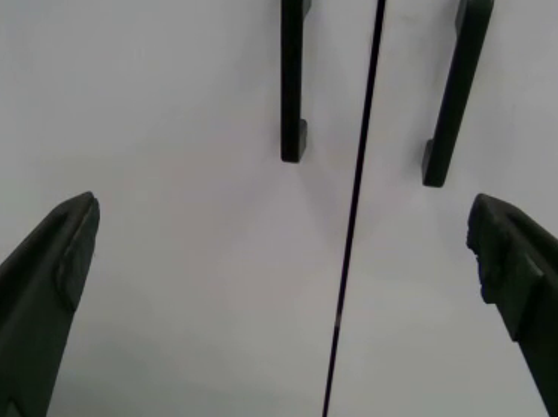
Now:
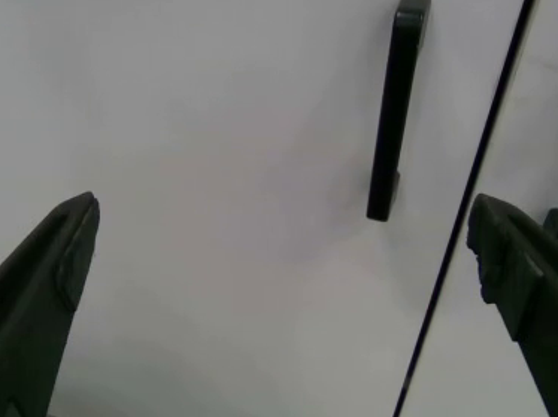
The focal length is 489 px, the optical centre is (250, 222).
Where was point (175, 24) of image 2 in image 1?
[102, 3]
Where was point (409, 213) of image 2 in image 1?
[318, 154]
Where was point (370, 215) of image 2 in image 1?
[284, 158]
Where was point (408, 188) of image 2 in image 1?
[314, 132]
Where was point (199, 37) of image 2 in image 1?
[124, 14]
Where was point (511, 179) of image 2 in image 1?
[397, 120]
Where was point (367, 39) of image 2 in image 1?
[264, 6]
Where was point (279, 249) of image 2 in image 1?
[213, 204]
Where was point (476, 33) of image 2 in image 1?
out of view
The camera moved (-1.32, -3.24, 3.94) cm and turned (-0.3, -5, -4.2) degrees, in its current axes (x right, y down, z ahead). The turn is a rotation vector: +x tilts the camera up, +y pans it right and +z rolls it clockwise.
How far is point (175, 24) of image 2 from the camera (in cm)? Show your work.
Same point in image 1: (102, 3)
Lens distortion: small
Corrected for the turn = (102, 3) rotated by (0.3, 5, 4.2) degrees = (163, -4)
Disparity in y = -4 - 24 = -28 px
Pixels from centre = -4 - 222 = -226 px
Depth = (focal length * move down - pixels from centre * move ahead) / disparity = (489 * (-3.24) - (-226) * 3.94) / (-28) = (-1584.36 - (-890.44)) / (-28) = -693.92 / (-28) = 24.8 cm
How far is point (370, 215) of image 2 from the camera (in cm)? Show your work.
Same point in image 1: (284, 158)
Lens distortion: small
Corrected for the turn = (284, 158) rotated by (0.3, 5, 4.2) degrees = (332, 159)
Disparity in y = 159 - 215 = -56 px
Pixels from centre = 159 - 222 = -63 px
Depth = (focal length * move down - pixels from centre * move ahead) / disparity = (489 * (-3.24) - (-63) * 3.94) / (-56) = (-1584.36 - (-248.22)) / (-56) = -1336.14 / (-56) = 23.9 cm
